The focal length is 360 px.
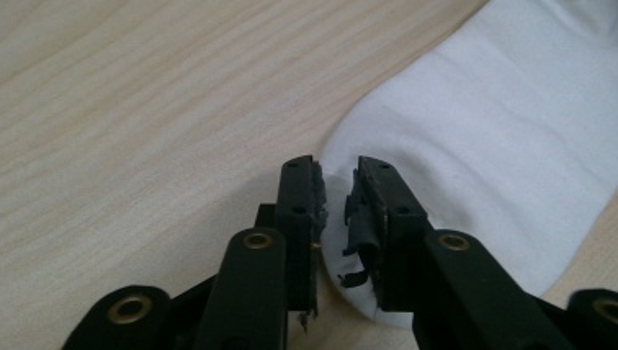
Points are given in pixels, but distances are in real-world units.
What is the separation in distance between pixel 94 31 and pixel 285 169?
0.095m

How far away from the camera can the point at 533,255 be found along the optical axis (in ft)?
0.378

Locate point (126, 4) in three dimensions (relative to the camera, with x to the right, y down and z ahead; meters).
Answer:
(-0.069, -0.065, 0.132)

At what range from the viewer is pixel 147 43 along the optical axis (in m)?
0.127

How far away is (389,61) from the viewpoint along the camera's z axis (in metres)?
0.135

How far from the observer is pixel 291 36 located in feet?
0.441

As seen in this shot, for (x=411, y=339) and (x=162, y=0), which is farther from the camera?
(x=162, y=0)

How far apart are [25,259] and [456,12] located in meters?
0.176

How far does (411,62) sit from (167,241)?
0.351 ft

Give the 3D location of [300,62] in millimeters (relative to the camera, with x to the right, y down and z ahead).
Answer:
(-3, -41, 131)

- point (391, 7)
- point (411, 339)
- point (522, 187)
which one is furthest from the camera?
point (391, 7)

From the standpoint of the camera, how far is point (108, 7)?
0.131 metres

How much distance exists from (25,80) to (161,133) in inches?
1.99

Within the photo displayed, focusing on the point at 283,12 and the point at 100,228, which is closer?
the point at 100,228

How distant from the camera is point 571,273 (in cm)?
11.4

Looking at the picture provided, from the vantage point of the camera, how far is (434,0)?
5.82 inches

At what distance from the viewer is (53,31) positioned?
125mm

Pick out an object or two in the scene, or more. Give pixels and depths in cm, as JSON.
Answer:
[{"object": "sock", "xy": [514, 128], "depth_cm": 13.1}]
